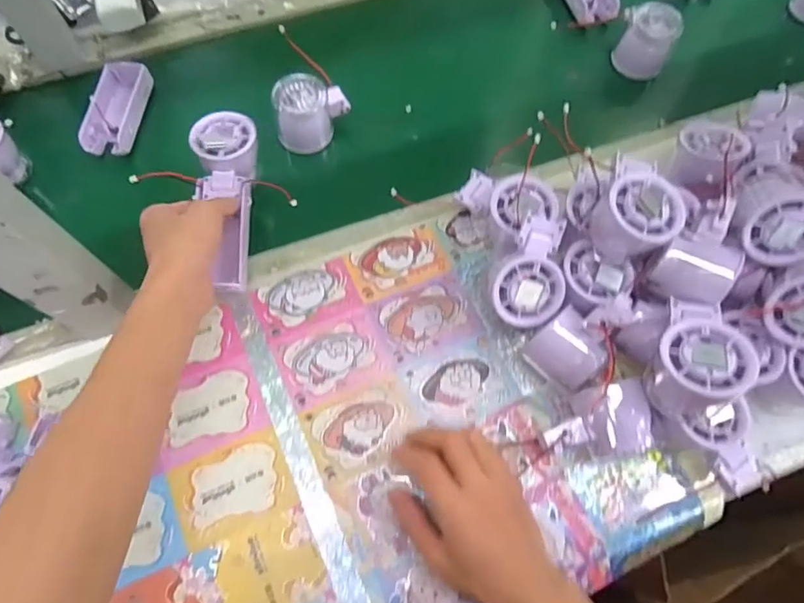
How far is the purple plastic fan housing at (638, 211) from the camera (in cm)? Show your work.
Edge pixels: (589, 217), (687, 217)
Actual span: about 7.8 cm
Span in pixels = 687 - 589 = 98 px
Focal length: about 510 px
Distance from the camera = focal length * actual span / span in pixels = 510 * 7.8 / 98 = 40.6 cm
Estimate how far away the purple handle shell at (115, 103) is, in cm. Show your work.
Edge pixels: (132, 61), (99, 156)
Actual span: about 10.6 cm
Span in pixels = sqrt((132 - 99)^2 + (156 - 61)^2) = 101 px
Distance from the camera = focal length * actual span / span in pixels = 510 * 10.6 / 101 = 53.5 cm
